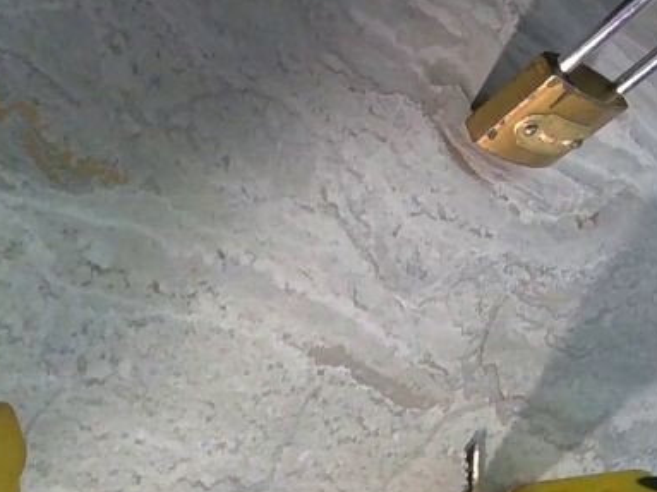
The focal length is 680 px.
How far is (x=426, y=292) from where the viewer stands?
0.552ft

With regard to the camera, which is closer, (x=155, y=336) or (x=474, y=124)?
(x=155, y=336)

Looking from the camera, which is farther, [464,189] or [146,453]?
[464,189]

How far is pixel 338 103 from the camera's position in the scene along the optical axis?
0.139 meters

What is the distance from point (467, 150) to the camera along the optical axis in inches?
6.47

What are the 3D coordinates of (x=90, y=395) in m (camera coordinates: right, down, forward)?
(-0.043, 0.027, 0.125)

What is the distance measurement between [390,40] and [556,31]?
5.7 cm

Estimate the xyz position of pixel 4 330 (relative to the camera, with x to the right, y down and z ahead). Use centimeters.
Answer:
(-5.3, 1.4, 11.3)

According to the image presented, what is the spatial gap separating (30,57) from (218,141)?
0.036m

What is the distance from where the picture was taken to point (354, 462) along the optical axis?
0.168 meters

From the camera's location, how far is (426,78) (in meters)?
0.151

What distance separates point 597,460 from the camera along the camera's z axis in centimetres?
23.8

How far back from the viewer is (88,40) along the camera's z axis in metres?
0.108

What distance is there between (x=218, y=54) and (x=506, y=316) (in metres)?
0.112

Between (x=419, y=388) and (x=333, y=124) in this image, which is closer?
(x=333, y=124)

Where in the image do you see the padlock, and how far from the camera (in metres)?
(546, 110), 0.147 metres

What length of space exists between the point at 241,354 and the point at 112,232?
3.9cm

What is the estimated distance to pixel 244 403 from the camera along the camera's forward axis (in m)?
0.145
